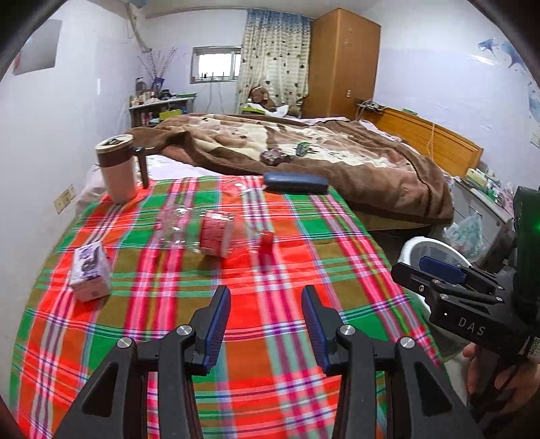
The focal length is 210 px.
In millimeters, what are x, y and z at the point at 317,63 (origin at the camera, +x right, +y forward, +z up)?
(582, 1744, 2023)

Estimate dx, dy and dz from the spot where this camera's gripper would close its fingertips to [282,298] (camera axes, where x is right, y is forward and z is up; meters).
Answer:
(0.017, 0.099, -0.035)

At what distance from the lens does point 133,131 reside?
70.9 centimetres

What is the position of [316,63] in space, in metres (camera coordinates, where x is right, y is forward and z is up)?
(0.575, 1.780, 2.053)

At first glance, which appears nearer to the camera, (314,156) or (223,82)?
(314,156)

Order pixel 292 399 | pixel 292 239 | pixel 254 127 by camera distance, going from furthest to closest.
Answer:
pixel 254 127, pixel 292 239, pixel 292 399

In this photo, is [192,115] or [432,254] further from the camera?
[192,115]

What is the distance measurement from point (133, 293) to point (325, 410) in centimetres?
24.2

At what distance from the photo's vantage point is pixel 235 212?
0.354 m

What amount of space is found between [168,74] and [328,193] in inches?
105.70

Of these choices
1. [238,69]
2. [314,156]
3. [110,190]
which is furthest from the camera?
[238,69]

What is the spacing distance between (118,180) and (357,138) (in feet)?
5.177

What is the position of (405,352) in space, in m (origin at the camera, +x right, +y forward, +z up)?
(0.053, 0.058, -0.045)

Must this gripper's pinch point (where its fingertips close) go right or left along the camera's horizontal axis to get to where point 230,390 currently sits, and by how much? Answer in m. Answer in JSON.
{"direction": "left", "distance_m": 0.033}

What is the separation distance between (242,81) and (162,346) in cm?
275.1

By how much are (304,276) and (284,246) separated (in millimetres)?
59

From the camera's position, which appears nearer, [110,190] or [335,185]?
[110,190]

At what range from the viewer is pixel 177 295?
216 millimetres

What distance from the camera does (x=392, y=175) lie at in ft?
2.535

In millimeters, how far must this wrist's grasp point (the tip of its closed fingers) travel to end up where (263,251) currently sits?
130

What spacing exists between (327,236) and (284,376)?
0.221 metres

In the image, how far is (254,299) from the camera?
22.5 cm

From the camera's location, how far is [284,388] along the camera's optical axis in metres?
0.149

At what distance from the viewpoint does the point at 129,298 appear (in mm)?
200

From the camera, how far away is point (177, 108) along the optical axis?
184.7 centimetres

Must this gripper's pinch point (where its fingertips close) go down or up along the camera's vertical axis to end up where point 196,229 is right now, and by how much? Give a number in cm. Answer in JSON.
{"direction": "up", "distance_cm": 4.4}

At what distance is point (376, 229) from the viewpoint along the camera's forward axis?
838mm
